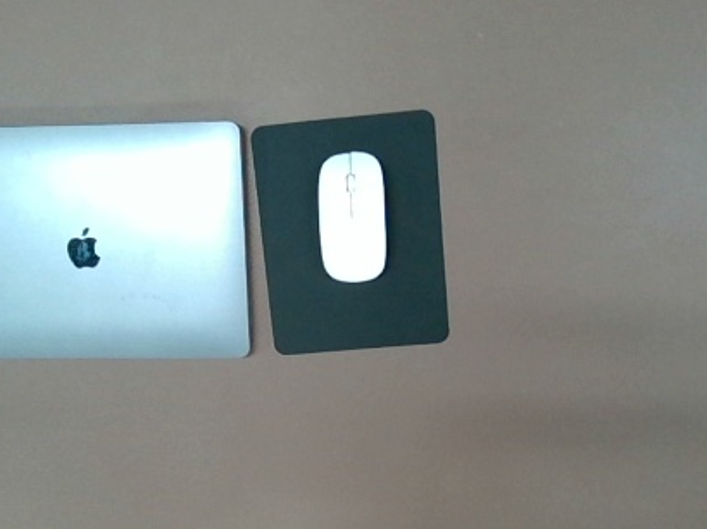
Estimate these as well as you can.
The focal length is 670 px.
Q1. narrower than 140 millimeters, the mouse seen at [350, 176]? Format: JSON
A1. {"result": true}

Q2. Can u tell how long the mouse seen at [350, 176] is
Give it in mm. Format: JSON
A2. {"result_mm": 114}

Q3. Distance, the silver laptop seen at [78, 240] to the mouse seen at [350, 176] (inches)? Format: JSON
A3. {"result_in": 10.1}

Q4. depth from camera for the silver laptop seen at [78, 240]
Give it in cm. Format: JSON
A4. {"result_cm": 61.0}

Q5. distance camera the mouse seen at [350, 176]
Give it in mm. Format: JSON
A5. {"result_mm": 592}

